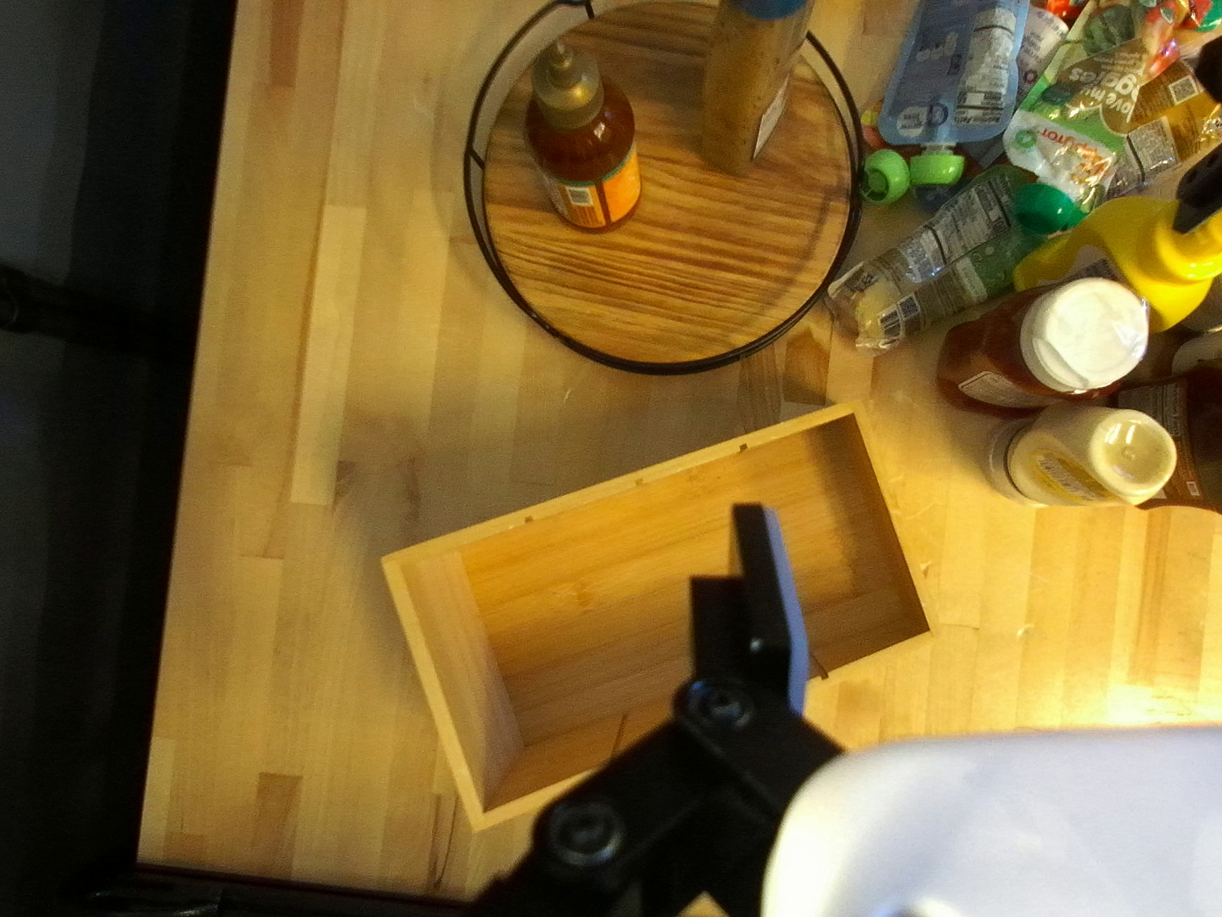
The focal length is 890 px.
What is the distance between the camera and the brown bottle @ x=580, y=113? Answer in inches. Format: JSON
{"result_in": 16.2}
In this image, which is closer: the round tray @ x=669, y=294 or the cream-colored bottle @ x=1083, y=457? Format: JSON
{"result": "cream-colored bottle"}
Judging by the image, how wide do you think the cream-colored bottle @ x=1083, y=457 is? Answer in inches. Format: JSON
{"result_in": 2.2}
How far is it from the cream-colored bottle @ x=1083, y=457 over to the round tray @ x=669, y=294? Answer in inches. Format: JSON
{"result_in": 10.0}
